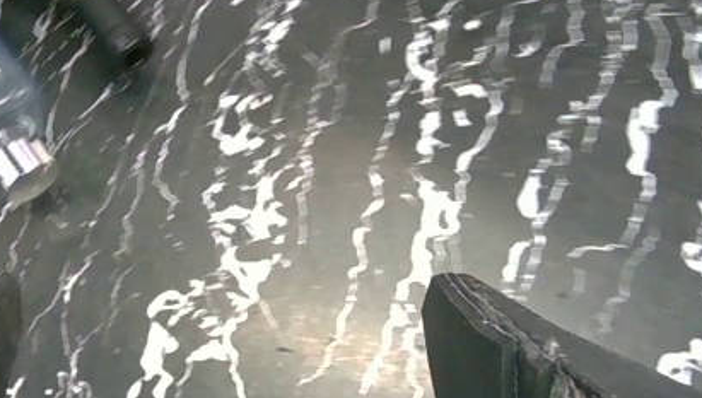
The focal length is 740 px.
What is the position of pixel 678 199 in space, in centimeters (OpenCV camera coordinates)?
(19.5, 0.0, 47.0)

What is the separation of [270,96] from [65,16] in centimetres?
15.1

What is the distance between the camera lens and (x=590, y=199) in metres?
0.466

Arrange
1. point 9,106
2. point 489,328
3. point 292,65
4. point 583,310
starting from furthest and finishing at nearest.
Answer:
point 292,65 > point 583,310 > point 9,106 > point 489,328

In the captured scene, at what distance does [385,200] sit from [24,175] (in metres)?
0.210

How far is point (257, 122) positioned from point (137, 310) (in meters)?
0.138

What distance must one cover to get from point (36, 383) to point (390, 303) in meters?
0.209

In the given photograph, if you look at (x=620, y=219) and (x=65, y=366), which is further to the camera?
(x=620, y=219)

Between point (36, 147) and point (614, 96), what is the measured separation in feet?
1.161

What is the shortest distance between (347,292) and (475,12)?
0.207 meters

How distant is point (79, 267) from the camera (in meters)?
0.427

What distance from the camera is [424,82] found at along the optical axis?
48.3cm

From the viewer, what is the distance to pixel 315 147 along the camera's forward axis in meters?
0.463

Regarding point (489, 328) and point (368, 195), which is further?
point (368, 195)

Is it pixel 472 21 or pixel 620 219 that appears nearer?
pixel 620 219

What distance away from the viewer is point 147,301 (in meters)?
0.425

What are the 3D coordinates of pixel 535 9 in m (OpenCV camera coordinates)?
(0.120, -0.125, 0.506)

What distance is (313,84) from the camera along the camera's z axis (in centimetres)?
47.6

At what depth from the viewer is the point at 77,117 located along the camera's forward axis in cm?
45.7

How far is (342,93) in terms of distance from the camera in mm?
476

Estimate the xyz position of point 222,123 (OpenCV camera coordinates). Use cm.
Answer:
(-8.2, -4.7, 46.3)

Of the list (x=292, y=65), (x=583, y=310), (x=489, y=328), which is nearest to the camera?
(x=489, y=328)

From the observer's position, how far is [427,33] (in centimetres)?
49.4
